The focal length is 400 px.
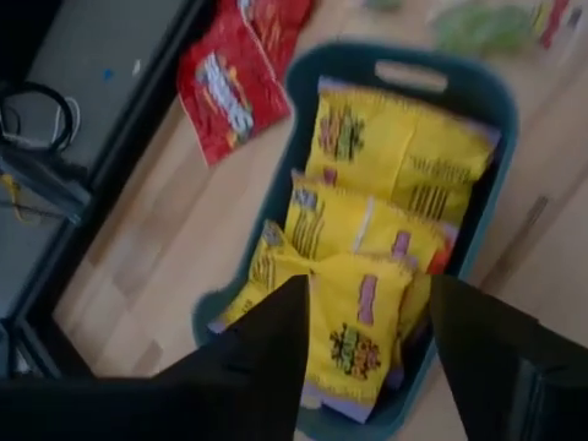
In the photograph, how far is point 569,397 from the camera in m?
0.049

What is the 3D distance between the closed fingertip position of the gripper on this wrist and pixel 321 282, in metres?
0.056

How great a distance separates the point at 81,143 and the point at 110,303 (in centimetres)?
168.6

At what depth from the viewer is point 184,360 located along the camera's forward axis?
6.5 cm

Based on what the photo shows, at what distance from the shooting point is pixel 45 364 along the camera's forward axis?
0.955 feet

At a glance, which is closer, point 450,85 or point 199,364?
point 199,364

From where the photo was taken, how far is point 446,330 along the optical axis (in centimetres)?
8.9

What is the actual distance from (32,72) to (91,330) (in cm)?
218.9

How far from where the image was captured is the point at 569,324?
162 mm

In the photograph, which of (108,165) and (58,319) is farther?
(58,319)

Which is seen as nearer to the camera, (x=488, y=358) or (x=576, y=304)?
(x=488, y=358)

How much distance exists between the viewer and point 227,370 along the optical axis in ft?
0.197

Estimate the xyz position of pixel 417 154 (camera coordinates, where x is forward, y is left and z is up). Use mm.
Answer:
(160, -51, 27)

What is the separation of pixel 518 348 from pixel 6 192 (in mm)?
2373

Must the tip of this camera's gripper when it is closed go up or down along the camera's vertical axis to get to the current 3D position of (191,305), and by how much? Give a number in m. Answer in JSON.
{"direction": "down", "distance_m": 0.035}

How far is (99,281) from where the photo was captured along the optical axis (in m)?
0.306

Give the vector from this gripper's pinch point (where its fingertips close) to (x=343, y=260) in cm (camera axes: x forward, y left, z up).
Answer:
(5.0, 0.0, 0.4)

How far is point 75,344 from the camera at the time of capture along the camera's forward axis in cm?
30.9

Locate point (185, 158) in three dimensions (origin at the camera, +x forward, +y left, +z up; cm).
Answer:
(28.3, 7.5, 4.3)

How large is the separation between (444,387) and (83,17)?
221.6 centimetres

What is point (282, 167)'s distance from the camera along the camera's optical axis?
196mm

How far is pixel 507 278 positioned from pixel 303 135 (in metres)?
0.118

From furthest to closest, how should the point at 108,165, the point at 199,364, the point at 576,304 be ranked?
the point at 108,165, the point at 576,304, the point at 199,364

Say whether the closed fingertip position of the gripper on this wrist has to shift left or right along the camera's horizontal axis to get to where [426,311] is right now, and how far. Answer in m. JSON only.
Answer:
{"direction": "right", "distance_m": 0.032}

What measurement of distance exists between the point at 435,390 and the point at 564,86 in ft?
0.516

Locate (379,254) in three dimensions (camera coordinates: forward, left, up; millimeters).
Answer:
(154, -34, -13)

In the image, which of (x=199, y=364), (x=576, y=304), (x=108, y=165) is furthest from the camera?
(x=108, y=165)
